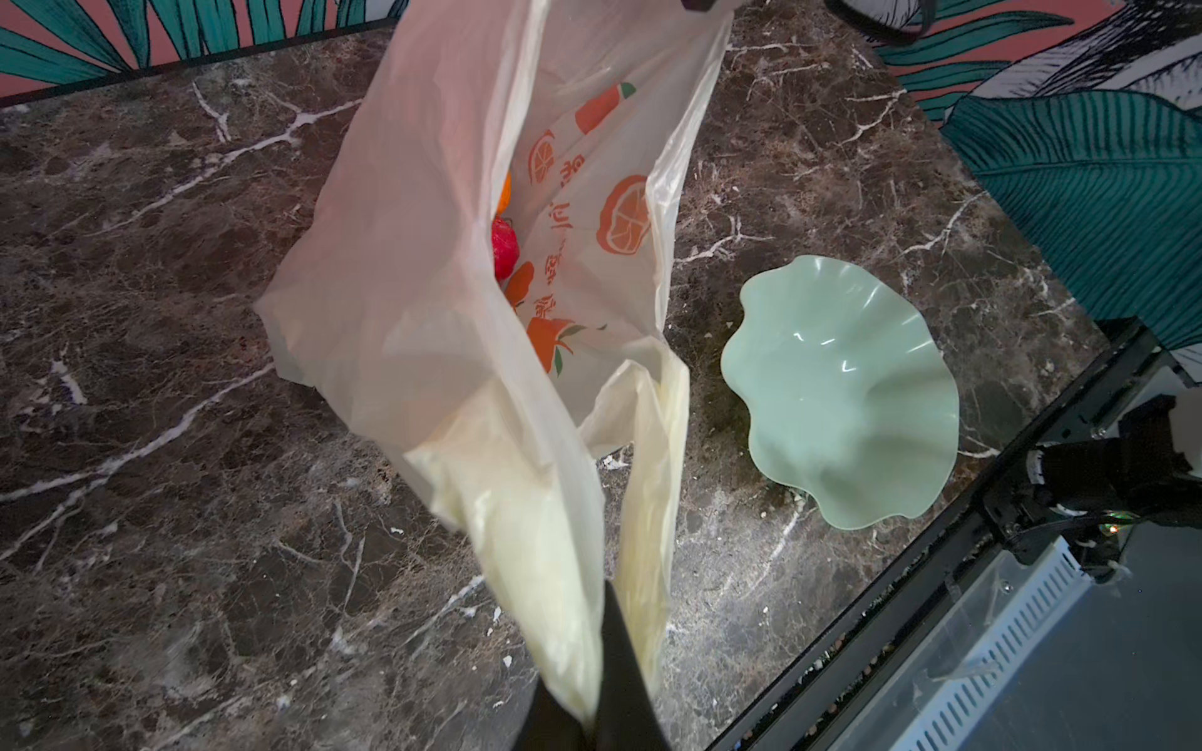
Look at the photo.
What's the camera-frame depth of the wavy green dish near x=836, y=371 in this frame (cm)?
Approx. 42.8 cm.

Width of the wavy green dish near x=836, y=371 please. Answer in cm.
Approx. 18.7 cm.

